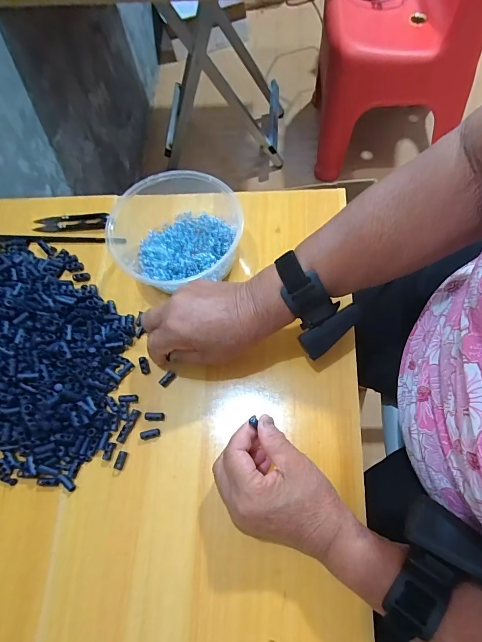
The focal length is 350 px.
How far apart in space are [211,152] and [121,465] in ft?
3.82

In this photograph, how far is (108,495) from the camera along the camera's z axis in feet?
1.13

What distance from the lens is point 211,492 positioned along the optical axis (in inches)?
12.75

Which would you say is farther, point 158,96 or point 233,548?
point 158,96

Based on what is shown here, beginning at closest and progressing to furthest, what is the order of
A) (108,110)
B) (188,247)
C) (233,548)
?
(233,548) < (188,247) < (108,110)

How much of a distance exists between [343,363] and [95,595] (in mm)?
328

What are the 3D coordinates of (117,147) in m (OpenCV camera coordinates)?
(-0.326, -0.463, 1.154)

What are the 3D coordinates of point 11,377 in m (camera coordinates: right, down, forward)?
(-0.229, 0.065, 0.391)

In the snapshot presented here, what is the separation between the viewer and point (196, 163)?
50.14 inches

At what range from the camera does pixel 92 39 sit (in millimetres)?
1105

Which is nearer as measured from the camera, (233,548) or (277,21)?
(233,548)

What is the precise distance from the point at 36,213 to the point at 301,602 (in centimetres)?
54.6

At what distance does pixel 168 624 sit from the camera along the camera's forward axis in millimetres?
278

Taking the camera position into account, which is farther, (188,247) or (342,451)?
(188,247)

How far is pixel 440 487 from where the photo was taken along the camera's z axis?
0.26 metres

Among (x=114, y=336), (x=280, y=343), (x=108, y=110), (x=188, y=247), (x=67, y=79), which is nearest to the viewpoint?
(x=280, y=343)

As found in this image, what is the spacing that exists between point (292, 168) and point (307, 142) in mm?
132

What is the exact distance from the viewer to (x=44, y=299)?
441 mm

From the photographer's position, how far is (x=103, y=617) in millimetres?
296

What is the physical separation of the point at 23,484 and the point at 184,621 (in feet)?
0.69

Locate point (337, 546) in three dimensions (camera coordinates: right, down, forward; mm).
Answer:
(75, 176, 235)

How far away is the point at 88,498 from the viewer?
0.34 metres

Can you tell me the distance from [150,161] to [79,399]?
1.12m
